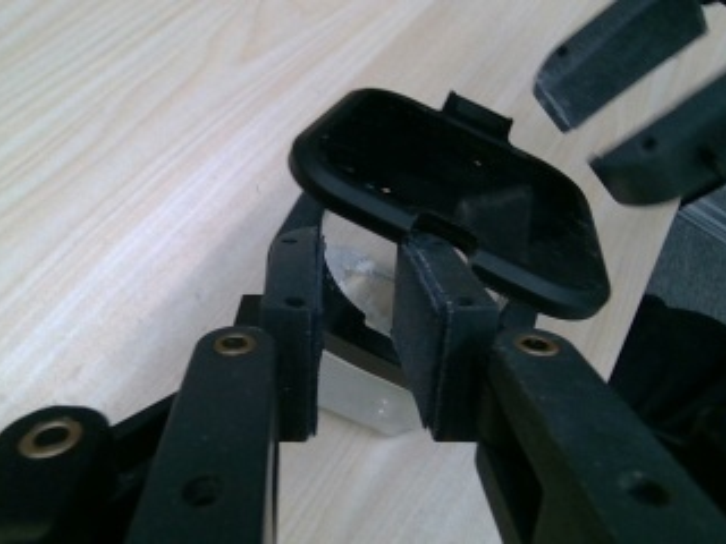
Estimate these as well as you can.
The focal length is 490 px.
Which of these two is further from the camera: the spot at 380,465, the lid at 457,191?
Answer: The spot at 380,465 sits farther back.
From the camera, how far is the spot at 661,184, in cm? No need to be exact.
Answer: 11 cm or so.
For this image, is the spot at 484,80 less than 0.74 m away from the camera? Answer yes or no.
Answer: Yes.
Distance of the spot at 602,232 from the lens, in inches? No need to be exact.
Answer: Approximately 11 in.
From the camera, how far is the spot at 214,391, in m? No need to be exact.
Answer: About 0.06 m.
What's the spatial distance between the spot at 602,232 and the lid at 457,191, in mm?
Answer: It's about 163 mm.
